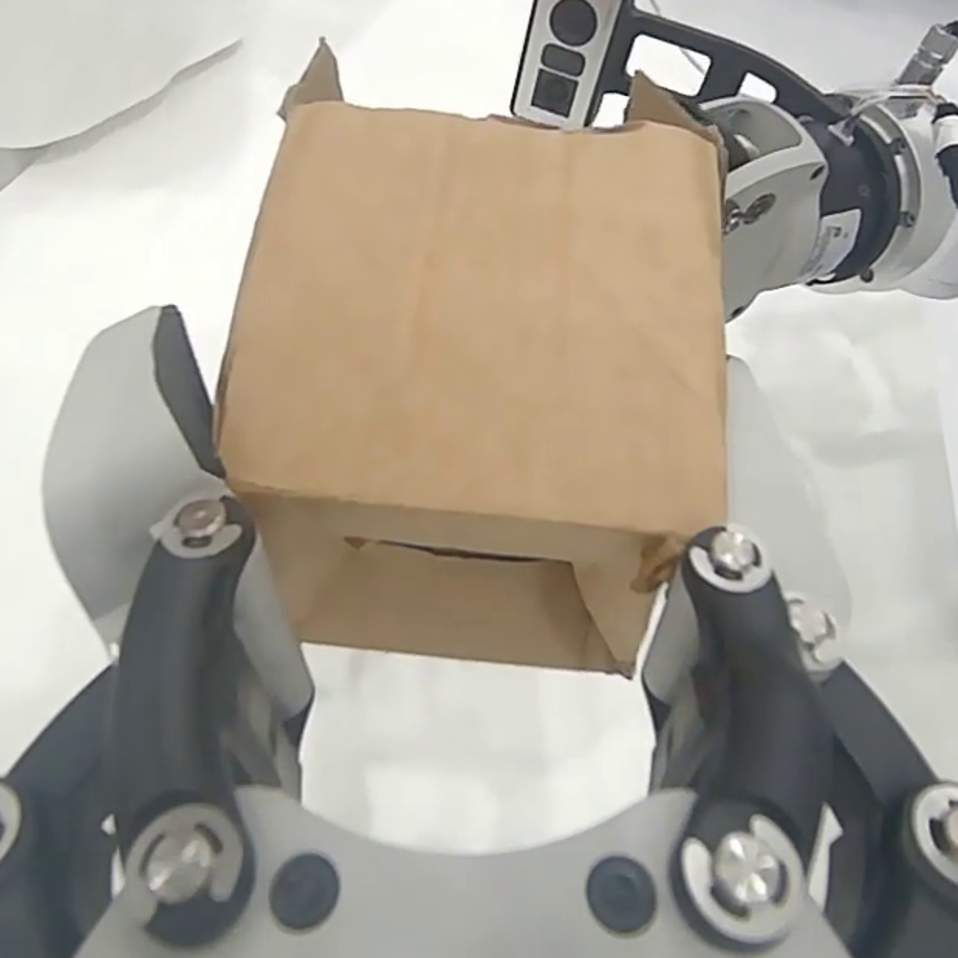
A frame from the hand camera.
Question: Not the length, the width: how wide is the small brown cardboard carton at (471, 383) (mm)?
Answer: 72 mm or so.

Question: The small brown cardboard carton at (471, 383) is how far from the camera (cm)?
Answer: Roughly 10.6 cm.

